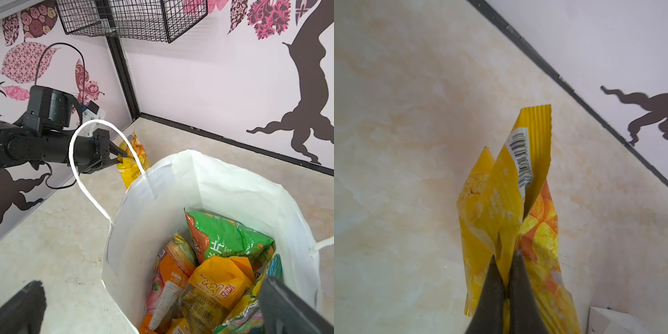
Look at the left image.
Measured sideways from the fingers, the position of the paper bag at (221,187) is 100 millimetres to the right.
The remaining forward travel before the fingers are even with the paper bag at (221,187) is 197 millimetres.
